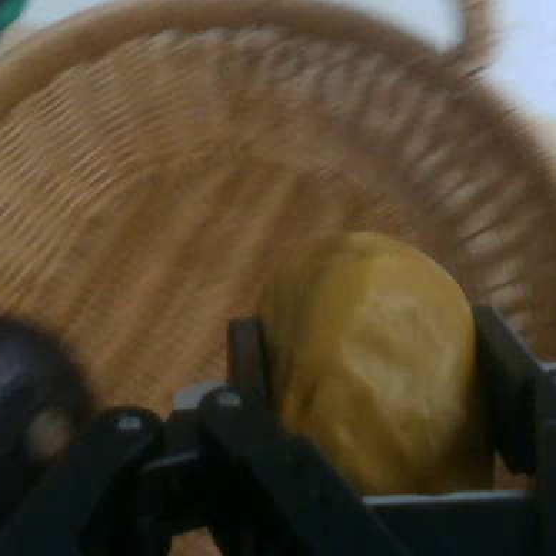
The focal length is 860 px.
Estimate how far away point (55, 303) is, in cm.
37.8
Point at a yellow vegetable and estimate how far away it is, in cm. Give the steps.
Position in the image: (369, 323)
Opposite edges: (272, 381), (473, 353)
Size in pixels = √((473 - 272)² + (381 - 353)²) = 203 px
Real size ≈ 3.8 cm
Depth = focal length × real size / size in pixels = 860 × 3.8 / 203 = 16.1 cm
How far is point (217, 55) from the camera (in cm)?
40.4
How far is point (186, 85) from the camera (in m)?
0.409
